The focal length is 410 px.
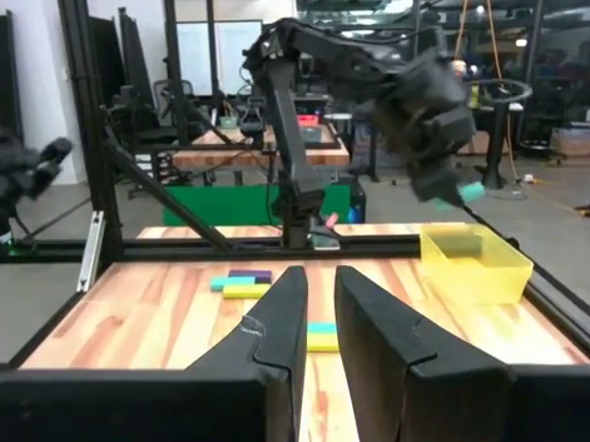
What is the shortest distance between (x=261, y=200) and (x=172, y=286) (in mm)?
1019

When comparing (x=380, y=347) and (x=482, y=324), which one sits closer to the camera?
(x=380, y=347)

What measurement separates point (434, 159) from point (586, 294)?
90.68 inches

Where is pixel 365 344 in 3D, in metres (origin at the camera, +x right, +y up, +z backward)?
(0.014, -0.024, -0.080)

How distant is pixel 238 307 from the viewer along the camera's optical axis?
63.8cm

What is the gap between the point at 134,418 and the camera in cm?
3.5

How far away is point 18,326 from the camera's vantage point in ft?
2.055

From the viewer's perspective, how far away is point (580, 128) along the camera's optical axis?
494.0 centimetres

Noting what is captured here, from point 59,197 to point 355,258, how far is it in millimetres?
4146

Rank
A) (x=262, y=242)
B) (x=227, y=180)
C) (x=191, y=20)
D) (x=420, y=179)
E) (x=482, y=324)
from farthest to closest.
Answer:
(x=191, y=20), (x=227, y=180), (x=262, y=242), (x=482, y=324), (x=420, y=179)

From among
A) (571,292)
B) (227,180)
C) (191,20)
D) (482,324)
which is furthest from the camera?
(191,20)

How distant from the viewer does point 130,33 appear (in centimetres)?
456.7

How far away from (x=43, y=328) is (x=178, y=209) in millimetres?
290

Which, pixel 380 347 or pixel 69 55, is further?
pixel 69 55

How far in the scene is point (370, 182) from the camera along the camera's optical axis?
457.3 centimetres

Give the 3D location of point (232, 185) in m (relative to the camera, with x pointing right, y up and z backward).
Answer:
(-0.288, 0.162, -1.873)

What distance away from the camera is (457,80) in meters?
0.510

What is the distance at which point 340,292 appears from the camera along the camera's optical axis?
97 millimetres

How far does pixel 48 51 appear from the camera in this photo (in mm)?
3927

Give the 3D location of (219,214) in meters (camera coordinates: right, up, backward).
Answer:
(-0.322, 0.027, -1.743)

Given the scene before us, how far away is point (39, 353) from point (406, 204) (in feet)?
11.552

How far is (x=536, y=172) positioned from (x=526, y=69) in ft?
3.996
